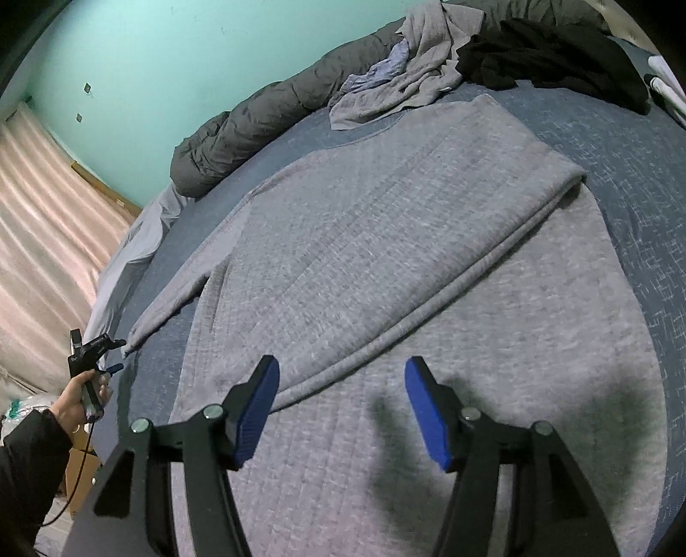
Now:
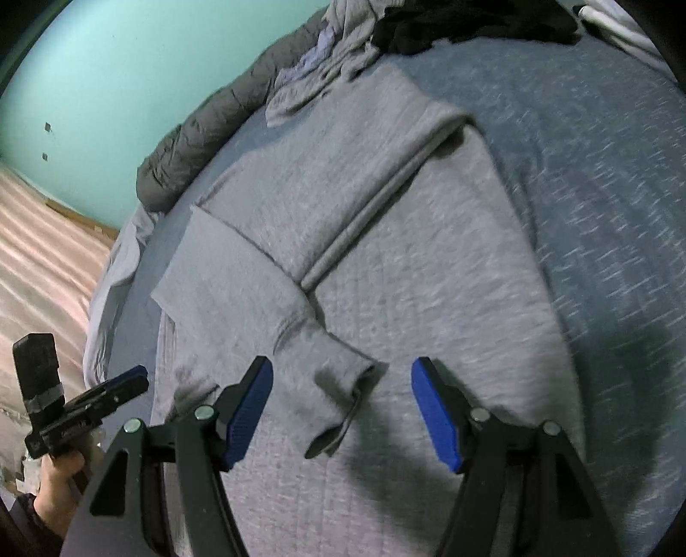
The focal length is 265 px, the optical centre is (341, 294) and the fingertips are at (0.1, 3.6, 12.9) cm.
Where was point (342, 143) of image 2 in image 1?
[457, 166]
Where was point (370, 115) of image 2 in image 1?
[481, 145]
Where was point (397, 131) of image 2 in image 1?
[520, 170]
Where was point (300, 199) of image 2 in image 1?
[411, 213]
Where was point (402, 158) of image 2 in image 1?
[542, 201]
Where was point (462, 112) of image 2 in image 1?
[582, 168]
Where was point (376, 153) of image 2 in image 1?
[500, 187]
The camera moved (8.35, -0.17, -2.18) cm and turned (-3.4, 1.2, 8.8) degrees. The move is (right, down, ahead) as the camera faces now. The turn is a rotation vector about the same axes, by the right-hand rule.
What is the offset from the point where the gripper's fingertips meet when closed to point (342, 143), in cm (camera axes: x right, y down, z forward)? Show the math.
Same point in image 1: (457, 166)
Lens distortion: too large to triangulate
Depth by eye ≈ 22.8 cm
Right of the camera ≈ 0.1 cm
Down from the camera ≈ -14.7 cm
From the fingertips = (right, down, depth) - fingertips = (0.1, -14.7, 22.8) - (0.1, 3.6, 12.9) = (0.0, -18.3, 9.9) cm
Would the fingertips close on that exact spot? no
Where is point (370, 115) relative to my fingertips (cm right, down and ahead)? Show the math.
Same point in image 1: (481, 145)
Lens distortion: too large to triangulate
Depth by eye ≈ 21.8 cm
Right of the camera ≈ 2.9 cm
Down from the camera ≈ -17.8 cm
From the fingertips = (right, down, depth) - fingertips = (2.9, -17.8, 21.8) - (0.1, 3.6, 12.9) = (2.8, -21.4, 8.9) cm
Would the fingertips close on that exact spot? no
